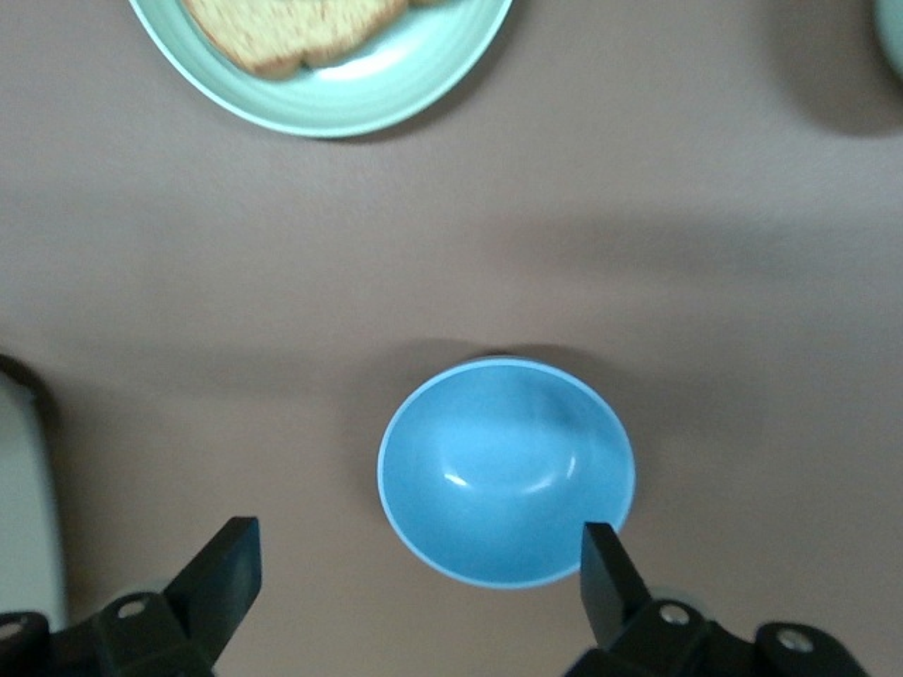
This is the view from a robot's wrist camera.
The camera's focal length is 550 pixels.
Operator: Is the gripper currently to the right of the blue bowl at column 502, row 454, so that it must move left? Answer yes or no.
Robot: No
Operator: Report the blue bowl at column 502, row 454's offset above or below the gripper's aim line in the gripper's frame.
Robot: 0.021 m down
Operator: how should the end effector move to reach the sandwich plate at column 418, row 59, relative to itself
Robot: 0.009 m to the left / 0.197 m up / 0.130 m forward
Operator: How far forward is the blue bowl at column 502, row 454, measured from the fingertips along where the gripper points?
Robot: 0.172 m
